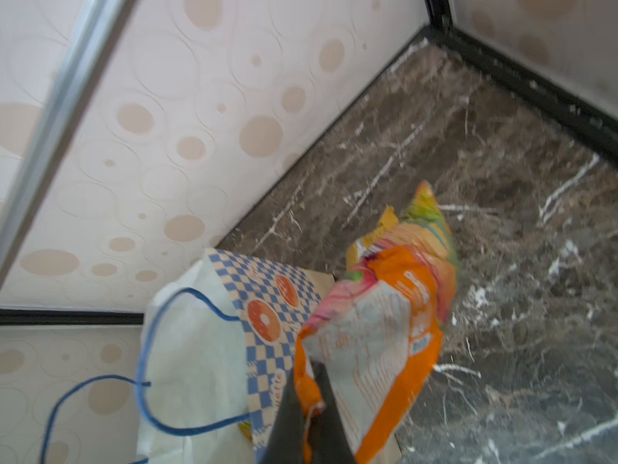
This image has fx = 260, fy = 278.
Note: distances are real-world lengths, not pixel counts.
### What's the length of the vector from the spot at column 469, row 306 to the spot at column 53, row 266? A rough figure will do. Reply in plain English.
Just about 93 cm.

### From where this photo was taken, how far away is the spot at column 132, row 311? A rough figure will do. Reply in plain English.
Approximately 92 cm.

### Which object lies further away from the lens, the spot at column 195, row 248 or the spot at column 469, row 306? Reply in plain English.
Looks like the spot at column 195, row 248.

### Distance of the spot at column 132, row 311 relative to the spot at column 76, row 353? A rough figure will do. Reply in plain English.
Straight line: 18 cm.

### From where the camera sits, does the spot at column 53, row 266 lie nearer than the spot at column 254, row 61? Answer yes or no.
No.

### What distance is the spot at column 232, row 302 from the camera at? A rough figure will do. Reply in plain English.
The spot at column 232, row 302 sits about 27 cm away.

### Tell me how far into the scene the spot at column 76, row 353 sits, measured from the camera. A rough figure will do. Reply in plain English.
I'd estimate 77 cm.

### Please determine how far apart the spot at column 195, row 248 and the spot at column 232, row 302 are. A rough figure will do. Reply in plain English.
Best guess: 62 cm.

